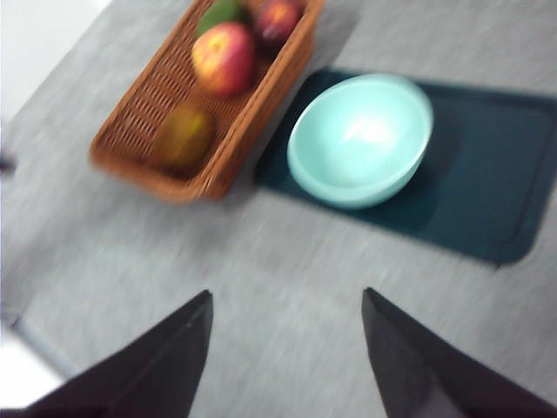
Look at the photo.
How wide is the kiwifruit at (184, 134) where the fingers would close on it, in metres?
0.058 metres.
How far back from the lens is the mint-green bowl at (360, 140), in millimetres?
390 millimetres.
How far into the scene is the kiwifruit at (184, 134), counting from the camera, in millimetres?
431 millimetres.
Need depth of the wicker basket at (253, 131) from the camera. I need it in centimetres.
42.9 centimetres.
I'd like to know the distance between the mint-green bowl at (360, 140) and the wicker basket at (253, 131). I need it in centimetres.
11.8 centimetres.
